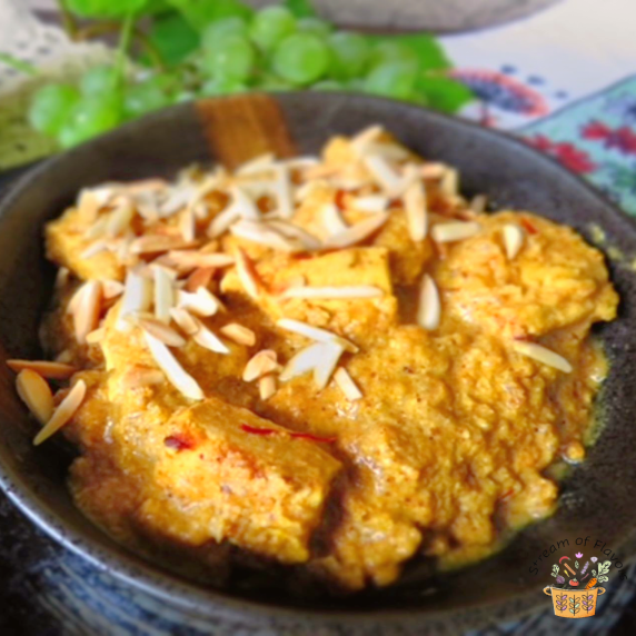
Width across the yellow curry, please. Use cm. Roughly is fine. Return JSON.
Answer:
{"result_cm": 12}
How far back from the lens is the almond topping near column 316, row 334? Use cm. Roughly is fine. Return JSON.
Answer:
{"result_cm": 26}
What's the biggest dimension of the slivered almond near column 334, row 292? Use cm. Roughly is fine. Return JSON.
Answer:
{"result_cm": 2}
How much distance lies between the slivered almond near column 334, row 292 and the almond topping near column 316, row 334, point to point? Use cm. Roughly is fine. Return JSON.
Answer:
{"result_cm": 1}
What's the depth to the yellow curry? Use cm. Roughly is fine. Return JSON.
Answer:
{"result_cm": 26}
